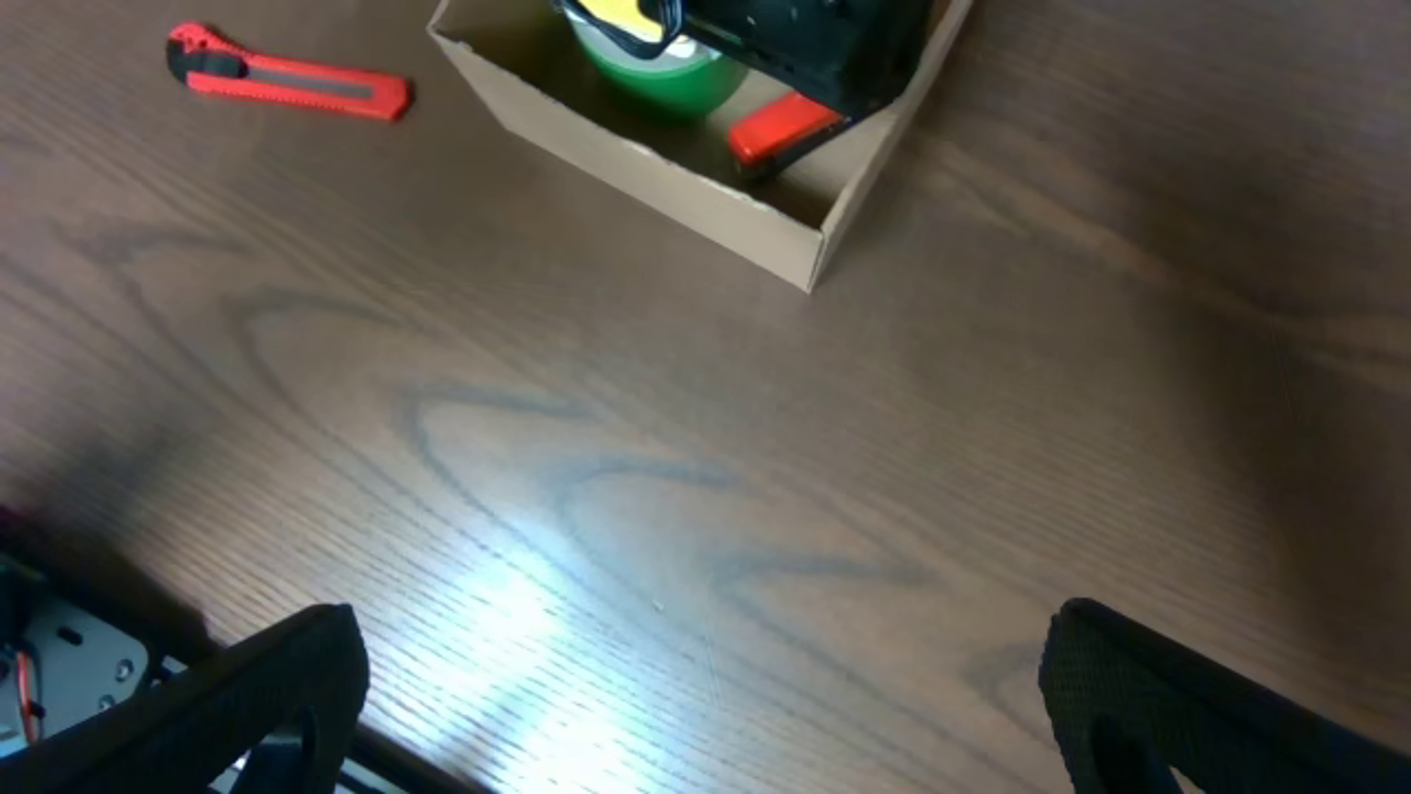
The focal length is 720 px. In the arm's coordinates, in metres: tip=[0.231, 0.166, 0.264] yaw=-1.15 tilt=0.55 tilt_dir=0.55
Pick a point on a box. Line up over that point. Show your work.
Box: at (781, 219)
Where the gripper would land: (743, 523)
Offset right in the picture ~ 0.018 m
Offset up in the picture ~ 0.120 m
Picture right, in the arm's axes = (cos(yaw), sin(yaw)) = (cos(-1.15), sin(-1.15)) = (0.408, -0.913)
Picture up, in the arm's axes = (-sin(yaw), cos(yaw)) = (0.913, 0.408)
Move = offset right * picture right + offset up * picture up = 0.018 * (0.408, -0.913) + 0.120 * (0.913, 0.408) = (0.117, 0.033) m
New position = tip + move = (0.231, 0.166) + (0.117, 0.033) = (0.348, 0.199) m
Distance to move = sqrt(0.117**2 + 0.033**2) = 0.122 m
Lined up before moving (within 0.02 m)? 0.122 >= 0.02, so no
